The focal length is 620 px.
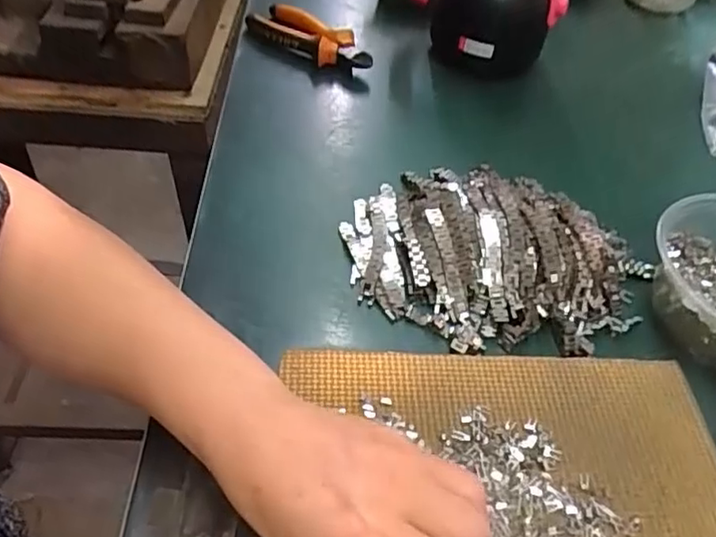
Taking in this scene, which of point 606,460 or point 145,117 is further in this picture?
point 145,117

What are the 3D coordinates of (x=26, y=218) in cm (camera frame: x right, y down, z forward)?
(-17.8, -2.7, 33.1)

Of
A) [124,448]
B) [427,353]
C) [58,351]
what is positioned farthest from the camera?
[124,448]

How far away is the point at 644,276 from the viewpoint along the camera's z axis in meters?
0.478

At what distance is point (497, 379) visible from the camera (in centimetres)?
39.6

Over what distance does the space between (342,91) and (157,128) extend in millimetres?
184

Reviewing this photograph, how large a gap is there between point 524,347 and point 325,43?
36.2 cm

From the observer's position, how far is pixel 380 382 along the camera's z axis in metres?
0.383

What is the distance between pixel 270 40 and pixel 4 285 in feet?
1.308

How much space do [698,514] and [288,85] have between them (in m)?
0.498

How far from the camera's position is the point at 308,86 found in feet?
2.059

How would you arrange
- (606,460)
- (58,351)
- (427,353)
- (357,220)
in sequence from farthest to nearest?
(357,220), (427,353), (606,460), (58,351)

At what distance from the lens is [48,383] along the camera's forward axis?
108.1 cm

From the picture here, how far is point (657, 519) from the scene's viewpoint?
1.140ft

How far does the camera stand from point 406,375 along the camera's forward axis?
1.280 feet

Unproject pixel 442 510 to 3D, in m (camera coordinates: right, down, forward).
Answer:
(0.037, 0.105, 0.270)

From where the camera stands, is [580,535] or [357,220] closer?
[580,535]

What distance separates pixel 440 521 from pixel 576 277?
22.3 centimetres

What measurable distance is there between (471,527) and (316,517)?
68mm

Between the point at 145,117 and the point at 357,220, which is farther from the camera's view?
the point at 145,117

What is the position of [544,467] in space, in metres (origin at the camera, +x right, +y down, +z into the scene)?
(0.107, 0.114, 0.356)

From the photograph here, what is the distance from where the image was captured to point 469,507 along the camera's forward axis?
0.903 ft

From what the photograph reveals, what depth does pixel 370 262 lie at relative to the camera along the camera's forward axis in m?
0.449
